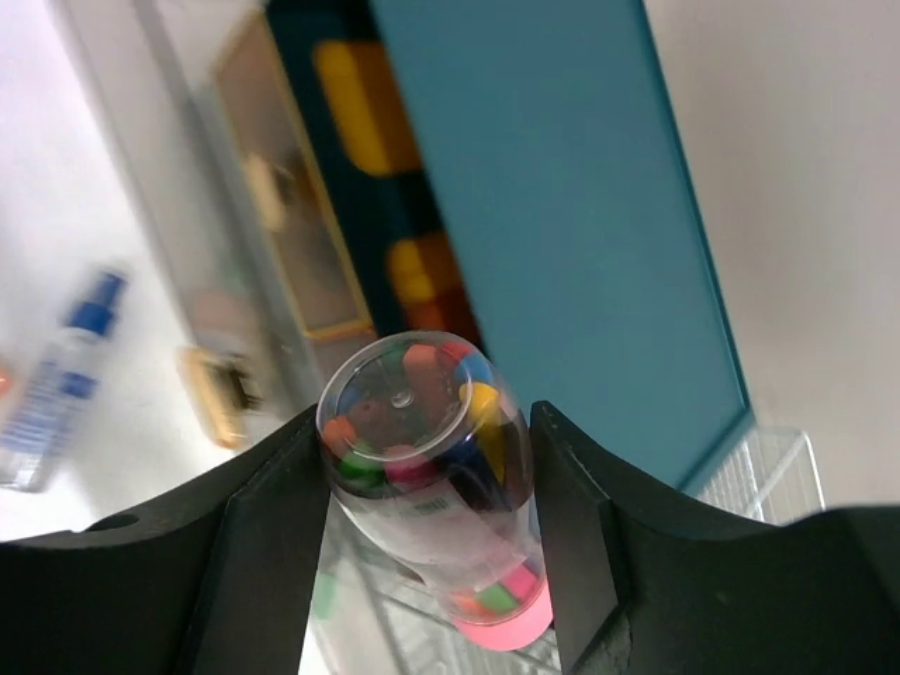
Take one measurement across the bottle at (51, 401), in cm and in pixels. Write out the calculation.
Real size: about 13.2 cm
Endpoints: (6, 485), (122, 273)
Size in the image = sqrt((122 - 6)^2 + (485 - 273)^2) = 242 px
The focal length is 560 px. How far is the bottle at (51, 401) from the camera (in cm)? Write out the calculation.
Distance = focal length * real size / size in the image = 560 * 13.2 / 242 = 30.5 cm
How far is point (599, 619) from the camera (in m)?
0.08
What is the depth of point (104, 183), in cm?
34.8
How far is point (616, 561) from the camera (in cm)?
6.9
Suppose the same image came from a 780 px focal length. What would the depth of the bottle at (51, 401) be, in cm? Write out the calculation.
Distance = focal length * real size / size in the image = 780 * 13.2 / 242 = 42.5 cm
